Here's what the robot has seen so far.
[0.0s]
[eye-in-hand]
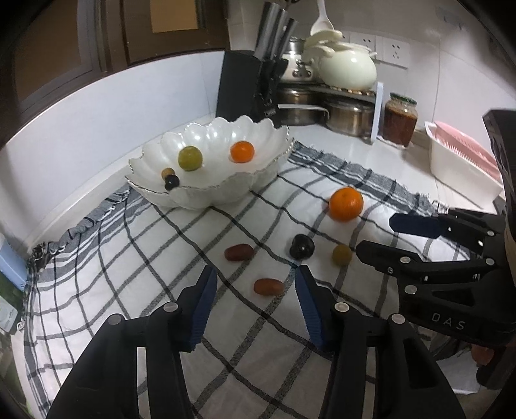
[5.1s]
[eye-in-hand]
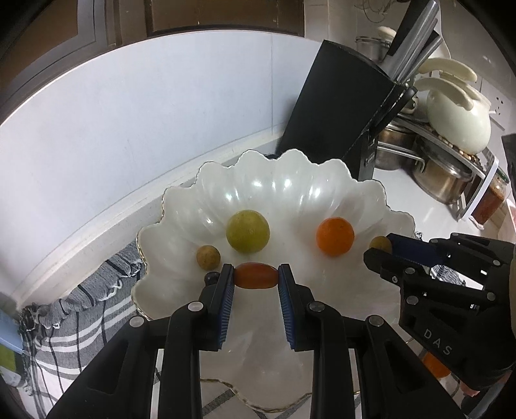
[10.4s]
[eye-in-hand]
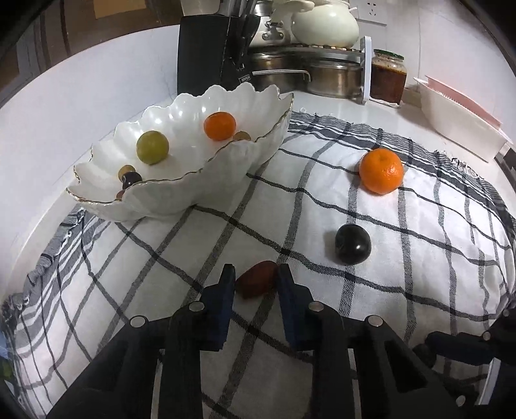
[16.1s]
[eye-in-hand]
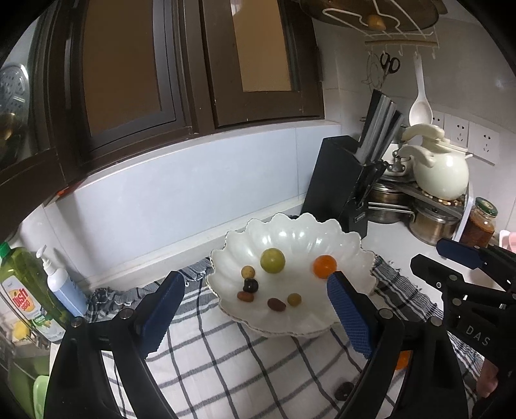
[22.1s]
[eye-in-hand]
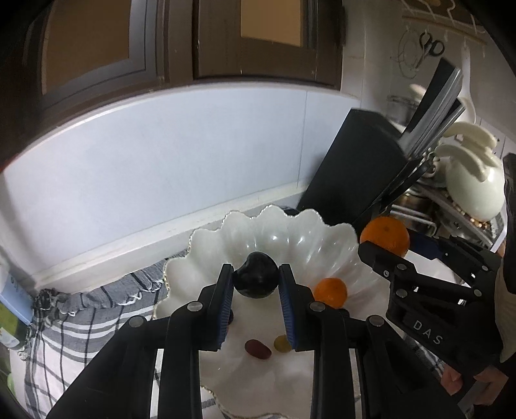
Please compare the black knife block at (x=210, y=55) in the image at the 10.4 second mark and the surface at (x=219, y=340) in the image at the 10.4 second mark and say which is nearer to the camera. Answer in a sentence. Looking at the black knife block at (x=210, y=55) in the image at the 10.4 second mark and the surface at (x=219, y=340) in the image at the 10.4 second mark, the camera sits closer to the surface at (x=219, y=340) in the image at the 10.4 second mark.
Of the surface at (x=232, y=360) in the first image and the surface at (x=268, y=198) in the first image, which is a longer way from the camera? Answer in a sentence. Of the surface at (x=232, y=360) in the first image and the surface at (x=268, y=198) in the first image, the camera is farther from the surface at (x=268, y=198) in the first image.
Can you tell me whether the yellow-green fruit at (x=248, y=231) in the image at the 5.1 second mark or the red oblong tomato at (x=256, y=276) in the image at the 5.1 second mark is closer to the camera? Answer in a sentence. Of the yellow-green fruit at (x=248, y=231) in the image at the 5.1 second mark and the red oblong tomato at (x=256, y=276) in the image at the 5.1 second mark, the one in front from the camera's view is the red oblong tomato.
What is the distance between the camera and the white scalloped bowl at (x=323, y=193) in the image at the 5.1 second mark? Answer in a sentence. The photo places the white scalloped bowl at (x=323, y=193) in the image at the 5.1 second mark at a depth of 0.255 meters.
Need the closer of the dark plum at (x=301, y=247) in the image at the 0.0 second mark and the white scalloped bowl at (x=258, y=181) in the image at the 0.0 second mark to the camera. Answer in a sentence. Out of the dark plum at (x=301, y=247) in the image at the 0.0 second mark and the white scalloped bowl at (x=258, y=181) in the image at the 0.0 second mark, closest to the camera is the dark plum.
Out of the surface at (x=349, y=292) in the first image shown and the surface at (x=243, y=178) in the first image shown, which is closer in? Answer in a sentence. Comparing the surface at (x=349, y=292) in the first image shown and the surface at (x=243, y=178) in the first image shown, the smaller distance from the camera belongs to the surface at (x=349, y=292) in the first image shown.
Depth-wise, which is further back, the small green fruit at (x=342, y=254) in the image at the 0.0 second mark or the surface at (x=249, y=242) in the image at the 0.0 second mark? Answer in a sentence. Comparing the small green fruit at (x=342, y=254) in the image at the 0.0 second mark with the surface at (x=249, y=242) in the image at the 0.0 second mark, the object at greater depth is the surface at (x=249, y=242) in the image at the 0.0 second mark.
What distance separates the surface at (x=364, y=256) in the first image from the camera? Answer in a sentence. From where the picture was taken, the surface at (x=364, y=256) in the first image is about 0.131 meters away.
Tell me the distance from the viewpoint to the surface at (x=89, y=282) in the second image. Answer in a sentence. The estimated depth of the surface at (x=89, y=282) in the second image from the camera is 0.191 meters.
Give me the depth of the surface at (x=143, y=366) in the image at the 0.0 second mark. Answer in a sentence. The camera is separated from the surface at (x=143, y=366) in the image at the 0.0 second mark by 0.128 meters.
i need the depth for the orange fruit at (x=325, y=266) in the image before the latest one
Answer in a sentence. The z-distance from the camera to the orange fruit at (x=325, y=266) in the image before the latest one is 0.331 meters.
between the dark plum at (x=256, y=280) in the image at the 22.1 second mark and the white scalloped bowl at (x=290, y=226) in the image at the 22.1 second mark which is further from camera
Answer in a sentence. Of the dark plum at (x=256, y=280) in the image at the 22.1 second mark and the white scalloped bowl at (x=290, y=226) in the image at the 22.1 second mark, the camera is farther from the white scalloped bowl.
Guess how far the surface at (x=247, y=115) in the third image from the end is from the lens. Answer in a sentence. The surface at (x=247, y=115) in the third image from the end appears at a camera distance of 0.262 meters.
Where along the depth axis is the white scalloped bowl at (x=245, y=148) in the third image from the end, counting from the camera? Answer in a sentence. The camera sees the white scalloped bowl at (x=245, y=148) in the third image from the end at a depth of 0.127 meters.
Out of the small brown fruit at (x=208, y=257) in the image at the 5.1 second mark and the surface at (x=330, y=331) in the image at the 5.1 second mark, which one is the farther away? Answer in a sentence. Of the small brown fruit at (x=208, y=257) in the image at the 5.1 second mark and the surface at (x=330, y=331) in the image at the 5.1 second mark, the more distant from the viewpoint is the small brown fruit at (x=208, y=257) in the image at the 5.1 second mark.
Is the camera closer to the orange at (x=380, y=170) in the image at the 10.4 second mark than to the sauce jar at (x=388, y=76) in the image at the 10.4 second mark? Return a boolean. true
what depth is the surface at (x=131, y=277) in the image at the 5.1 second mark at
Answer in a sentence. Looking through the camera, the surface at (x=131, y=277) in the image at the 5.1 second mark is about 0.210 meters away.
